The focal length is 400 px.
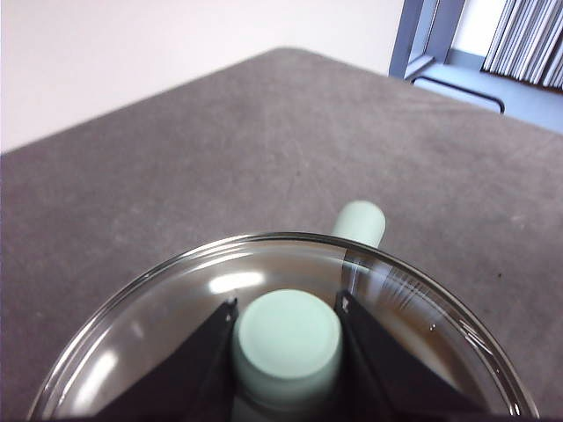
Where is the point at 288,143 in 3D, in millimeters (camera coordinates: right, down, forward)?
(1, -93, 545)

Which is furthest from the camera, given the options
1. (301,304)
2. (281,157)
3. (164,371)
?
(281,157)

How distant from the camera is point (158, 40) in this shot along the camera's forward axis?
58.4 centimetres

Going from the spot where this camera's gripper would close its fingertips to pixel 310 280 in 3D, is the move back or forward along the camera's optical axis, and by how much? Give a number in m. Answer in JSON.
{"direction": "forward", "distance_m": 0.027}

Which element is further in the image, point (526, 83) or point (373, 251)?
point (526, 83)

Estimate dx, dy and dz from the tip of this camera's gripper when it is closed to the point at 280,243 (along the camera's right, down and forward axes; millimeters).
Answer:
(-4, -17, 33)

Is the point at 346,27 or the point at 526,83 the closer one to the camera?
the point at 346,27

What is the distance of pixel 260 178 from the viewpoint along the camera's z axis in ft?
1.58

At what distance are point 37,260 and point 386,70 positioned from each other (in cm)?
126.8

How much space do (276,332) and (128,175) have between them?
421 mm

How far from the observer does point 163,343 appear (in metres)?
0.12

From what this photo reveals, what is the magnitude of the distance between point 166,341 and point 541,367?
32.2cm

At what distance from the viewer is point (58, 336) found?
308 millimetres

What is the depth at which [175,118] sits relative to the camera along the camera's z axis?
56.9cm

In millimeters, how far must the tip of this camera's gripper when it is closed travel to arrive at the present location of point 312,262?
32

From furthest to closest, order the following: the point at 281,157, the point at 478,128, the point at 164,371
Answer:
1. the point at 478,128
2. the point at 281,157
3. the point at 164,371

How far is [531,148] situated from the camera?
0.59m

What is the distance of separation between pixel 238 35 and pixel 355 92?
0.23 m

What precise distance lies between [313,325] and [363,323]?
11mm

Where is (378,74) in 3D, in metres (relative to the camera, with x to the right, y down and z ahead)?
(0.170, -0.257, 0.751)

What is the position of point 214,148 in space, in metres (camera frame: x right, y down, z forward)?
(-0.096, -0.082, 0.521)

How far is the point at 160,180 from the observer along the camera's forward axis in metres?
0.46

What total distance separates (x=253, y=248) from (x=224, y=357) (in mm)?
73

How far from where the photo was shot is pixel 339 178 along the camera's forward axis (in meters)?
0.49

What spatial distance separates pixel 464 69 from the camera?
307.3cm

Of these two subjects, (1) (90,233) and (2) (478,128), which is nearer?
(1) (90,233)

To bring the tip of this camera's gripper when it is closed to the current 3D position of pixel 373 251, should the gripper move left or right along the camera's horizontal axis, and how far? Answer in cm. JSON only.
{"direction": "right", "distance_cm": 3.1}
